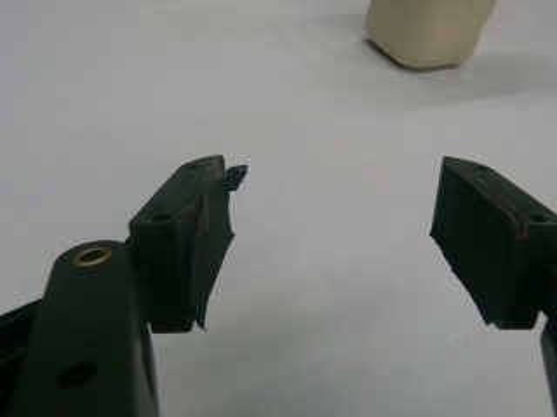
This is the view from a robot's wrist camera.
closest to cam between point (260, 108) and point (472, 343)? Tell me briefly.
Point (472, 343).
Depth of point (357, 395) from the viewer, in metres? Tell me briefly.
0.131 m, roughly.
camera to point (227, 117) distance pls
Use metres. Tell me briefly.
Approximately 0.243 m.
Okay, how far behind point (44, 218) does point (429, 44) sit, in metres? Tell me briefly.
The gap is 0.112 m.
